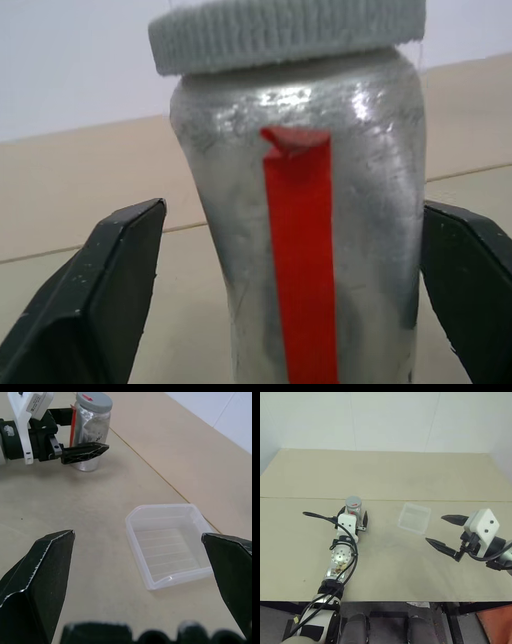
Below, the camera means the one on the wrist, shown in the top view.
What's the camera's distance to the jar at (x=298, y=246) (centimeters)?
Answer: 6.1 cm
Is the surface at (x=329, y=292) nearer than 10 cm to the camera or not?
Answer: yes
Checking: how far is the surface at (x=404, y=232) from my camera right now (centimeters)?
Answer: 6.6 cm
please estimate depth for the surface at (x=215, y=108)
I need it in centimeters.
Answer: 6.0 cm
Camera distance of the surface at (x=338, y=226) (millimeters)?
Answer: 61 mm
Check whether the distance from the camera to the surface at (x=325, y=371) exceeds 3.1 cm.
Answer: yes
